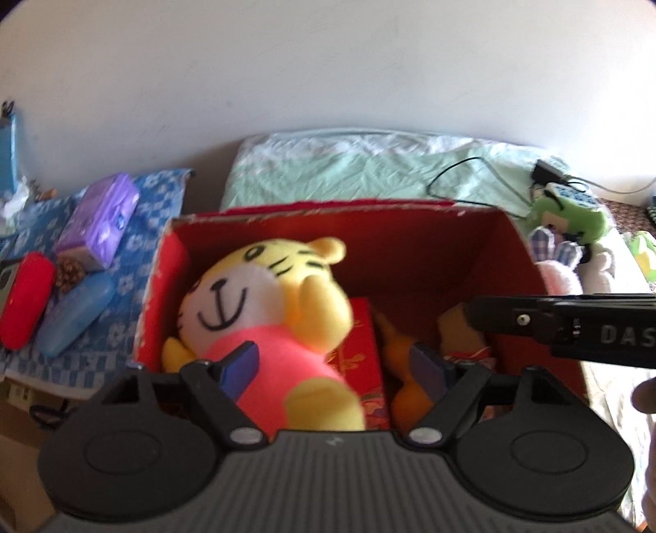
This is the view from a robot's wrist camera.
<question>how far away is the blue cloth at (160,197) from the camera in this shot</question>
<answer>Seen from the camera, the blue cloth at (160,197) lies at a depth of 43.5 cm.</answer>
<question>Range to the point at (340,149)?</question>
<answer>Seen from the camera, the point at (340,149) lies at a depth of 49.9 cm.</answer>
<question>camera to the purple tissue pack at (99,222) distance pls</question>
<answer>The camera is separated from the purple tissue pack at (99,222) by 32.3 cm.</answer>
<question>Which is nearer to us in this shot, the tiger toy at (263,312) or the red box at (517,250)?</question>
<answer>Looking at the tiger toy at (263,312) and the red box at (517,250), the camera sits closer to the tiger toy.</answer>
